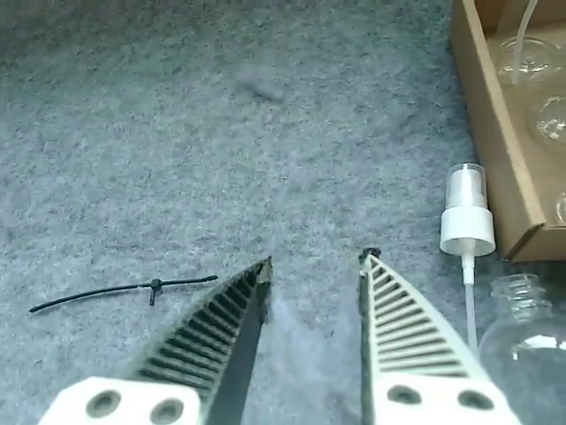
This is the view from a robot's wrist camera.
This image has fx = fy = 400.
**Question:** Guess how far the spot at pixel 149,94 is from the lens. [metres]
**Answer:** The spot at pixel 149,94 appears at a camera distance of 0.284 metres.

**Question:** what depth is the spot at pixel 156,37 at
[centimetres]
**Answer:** The distance from the camera to the spot at pixel 156,37 is 31.0 centimetres.

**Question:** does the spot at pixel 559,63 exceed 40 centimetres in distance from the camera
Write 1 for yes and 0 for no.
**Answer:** 0

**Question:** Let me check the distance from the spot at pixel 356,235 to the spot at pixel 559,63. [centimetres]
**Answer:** The direct distance between the spot at pixel 356,235 and the spot at pixel 559,63 works out to 15.4 centimetres.

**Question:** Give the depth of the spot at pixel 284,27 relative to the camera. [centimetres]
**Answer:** Measured from the camera, the spot at pixel 284,27 is 28.6 centimetres away.

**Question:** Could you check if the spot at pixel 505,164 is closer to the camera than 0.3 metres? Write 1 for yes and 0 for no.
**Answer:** 1

